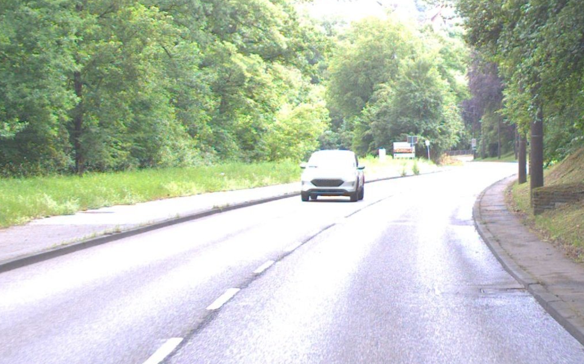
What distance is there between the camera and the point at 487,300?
68.5ft

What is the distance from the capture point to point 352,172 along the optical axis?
211 ft

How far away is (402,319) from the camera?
18519 mm

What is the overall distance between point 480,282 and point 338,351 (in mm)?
8883

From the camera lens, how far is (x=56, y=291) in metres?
22.0

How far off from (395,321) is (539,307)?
2.19m

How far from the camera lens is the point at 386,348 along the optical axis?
1566cm

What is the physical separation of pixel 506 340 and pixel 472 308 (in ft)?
11.0

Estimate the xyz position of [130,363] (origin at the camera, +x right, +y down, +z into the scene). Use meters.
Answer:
(-1.18, 1.32, 14.40)

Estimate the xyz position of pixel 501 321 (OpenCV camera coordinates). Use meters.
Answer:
(1.93, 1.28, 18.06)

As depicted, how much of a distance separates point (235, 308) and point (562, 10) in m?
14.0

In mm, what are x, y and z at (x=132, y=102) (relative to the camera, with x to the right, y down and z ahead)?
(-6039, -2998, 74831)

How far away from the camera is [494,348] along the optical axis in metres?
15.6

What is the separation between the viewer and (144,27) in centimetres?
7230

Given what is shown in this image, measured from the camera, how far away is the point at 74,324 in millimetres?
17688

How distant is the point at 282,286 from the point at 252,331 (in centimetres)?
594

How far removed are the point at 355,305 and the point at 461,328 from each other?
2746mm

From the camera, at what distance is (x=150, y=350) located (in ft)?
50.5
